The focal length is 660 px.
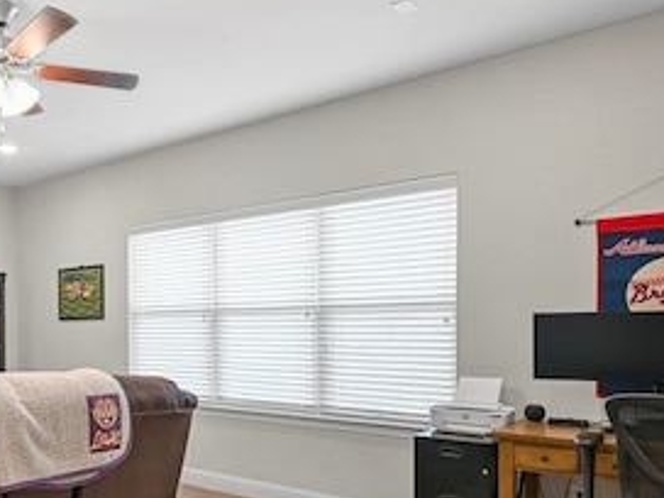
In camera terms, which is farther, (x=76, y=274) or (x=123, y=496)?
(x=76, y=274)

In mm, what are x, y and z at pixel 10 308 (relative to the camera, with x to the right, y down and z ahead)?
(-3182, 567, 6055)

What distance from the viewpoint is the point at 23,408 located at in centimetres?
220

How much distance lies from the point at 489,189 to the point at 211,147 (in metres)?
2.10

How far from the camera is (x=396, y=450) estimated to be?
412 centimetres

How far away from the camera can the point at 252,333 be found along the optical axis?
482 centimetres

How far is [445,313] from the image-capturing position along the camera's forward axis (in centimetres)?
411

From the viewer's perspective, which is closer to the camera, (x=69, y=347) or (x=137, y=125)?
(x=137, y=125)

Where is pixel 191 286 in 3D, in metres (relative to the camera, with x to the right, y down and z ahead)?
(-1.11, 0.30, 5.13)

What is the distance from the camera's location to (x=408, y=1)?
333 centimetres

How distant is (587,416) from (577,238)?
0.89m

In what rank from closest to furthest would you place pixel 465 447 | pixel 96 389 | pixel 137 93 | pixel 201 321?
pixel 96 389, pixel 465 447, pixel 137 93, pixel 201 321

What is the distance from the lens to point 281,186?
15.6 ft

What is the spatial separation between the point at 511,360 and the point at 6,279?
4.55m

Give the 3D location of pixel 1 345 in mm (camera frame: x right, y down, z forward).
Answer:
(-3078, 877, 5630)

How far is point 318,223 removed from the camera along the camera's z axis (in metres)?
4.61

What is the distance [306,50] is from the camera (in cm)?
375

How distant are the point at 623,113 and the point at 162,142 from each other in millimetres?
3082

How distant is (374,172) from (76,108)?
1967 mm

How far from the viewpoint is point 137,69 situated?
3.74m

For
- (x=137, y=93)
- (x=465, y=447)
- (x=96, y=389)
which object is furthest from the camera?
(x=137, y=93)

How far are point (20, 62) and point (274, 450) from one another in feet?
9.90

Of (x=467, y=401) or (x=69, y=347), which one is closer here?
(x=467, y=401)
